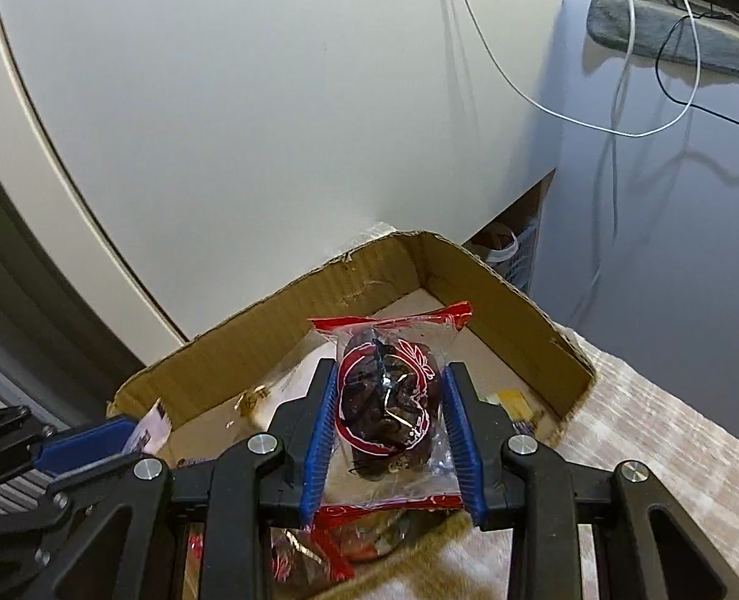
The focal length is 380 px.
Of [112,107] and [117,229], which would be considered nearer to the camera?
[112,107]

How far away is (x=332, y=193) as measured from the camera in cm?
33.7

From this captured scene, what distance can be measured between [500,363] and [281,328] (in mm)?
152

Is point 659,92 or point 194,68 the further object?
point 659,92

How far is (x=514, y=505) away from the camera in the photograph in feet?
0.21

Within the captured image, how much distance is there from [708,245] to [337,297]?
582mm

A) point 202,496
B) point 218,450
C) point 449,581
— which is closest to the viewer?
point 202,496

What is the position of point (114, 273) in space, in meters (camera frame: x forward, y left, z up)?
(0.233, 0.185, 0.016)

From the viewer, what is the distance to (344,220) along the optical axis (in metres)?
0.36

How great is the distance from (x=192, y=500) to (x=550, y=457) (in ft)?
0.25

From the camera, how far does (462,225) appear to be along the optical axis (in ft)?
1.65

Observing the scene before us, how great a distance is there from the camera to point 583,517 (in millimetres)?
65

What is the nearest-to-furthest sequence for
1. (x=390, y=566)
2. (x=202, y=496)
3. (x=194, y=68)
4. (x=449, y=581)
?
(x=202, y=496), (x=390, y=566), (x=449, y=581), (x=194, y=68)

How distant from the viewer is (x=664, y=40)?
0.30 meters

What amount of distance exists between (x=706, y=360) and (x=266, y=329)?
769mm

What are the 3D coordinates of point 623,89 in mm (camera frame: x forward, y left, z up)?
(408, -371, 305)

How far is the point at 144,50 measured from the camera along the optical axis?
17.1 centimetres

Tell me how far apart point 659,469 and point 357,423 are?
0.675 ft

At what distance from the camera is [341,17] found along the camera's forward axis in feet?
0.79

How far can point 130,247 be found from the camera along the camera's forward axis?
0.781 feet

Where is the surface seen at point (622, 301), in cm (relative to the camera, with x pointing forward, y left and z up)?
(64.7, -50.3, -1.1)

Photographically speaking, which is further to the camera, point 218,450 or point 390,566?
point 218,450

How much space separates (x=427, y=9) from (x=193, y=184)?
26.3 cm
